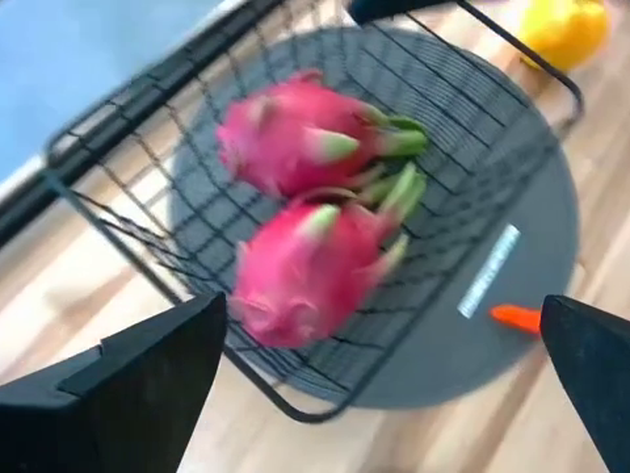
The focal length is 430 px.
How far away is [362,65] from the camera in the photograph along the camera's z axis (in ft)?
1.410

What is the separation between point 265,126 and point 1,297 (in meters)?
0.250

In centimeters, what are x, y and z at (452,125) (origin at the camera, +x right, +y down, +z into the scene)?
(13.6, -11.0, 41.0)

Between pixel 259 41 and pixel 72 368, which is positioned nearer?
pixel 72 368

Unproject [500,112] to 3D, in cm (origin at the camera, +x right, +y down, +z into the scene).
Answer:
(18.9, -12.6, 41.7)

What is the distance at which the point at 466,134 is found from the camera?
16.04 inches

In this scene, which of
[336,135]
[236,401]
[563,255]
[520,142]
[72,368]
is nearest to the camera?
[72,368]

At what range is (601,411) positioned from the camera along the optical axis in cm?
8.0

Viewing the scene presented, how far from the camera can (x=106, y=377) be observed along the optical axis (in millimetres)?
65

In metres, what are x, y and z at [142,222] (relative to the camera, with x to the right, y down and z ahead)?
(-0.146, -0.012, 0.377)

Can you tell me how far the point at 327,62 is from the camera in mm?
429

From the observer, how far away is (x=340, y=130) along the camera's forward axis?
0.317 m

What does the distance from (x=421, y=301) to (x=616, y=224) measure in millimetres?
212

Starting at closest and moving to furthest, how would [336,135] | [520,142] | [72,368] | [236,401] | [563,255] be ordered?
[72,368] < [336,135] < [236,401] < [563,255] < [520,142]

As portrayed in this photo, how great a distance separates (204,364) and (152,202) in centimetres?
31.5

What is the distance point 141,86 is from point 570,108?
0.428 metres

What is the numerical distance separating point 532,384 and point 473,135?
23.5cm

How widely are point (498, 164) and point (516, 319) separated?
6.01 inches

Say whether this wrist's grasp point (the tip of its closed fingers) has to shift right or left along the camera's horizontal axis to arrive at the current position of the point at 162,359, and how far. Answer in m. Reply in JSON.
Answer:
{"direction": "left", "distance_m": 0.047}

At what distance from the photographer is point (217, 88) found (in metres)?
0.419

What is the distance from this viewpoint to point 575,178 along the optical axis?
0.398 m

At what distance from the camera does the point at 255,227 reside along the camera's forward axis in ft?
1.229

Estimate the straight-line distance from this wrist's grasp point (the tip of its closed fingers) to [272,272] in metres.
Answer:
0.173

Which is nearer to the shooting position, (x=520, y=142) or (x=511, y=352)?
(x=511, y=352)

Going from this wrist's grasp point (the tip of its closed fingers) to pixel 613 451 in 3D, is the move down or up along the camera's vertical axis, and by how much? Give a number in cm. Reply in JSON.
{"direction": "down", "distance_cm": 2.2}

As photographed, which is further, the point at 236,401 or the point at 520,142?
the point at 520,142

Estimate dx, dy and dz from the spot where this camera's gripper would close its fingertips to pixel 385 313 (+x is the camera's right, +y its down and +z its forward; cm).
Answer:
(3.9, 4.4, 24.4)
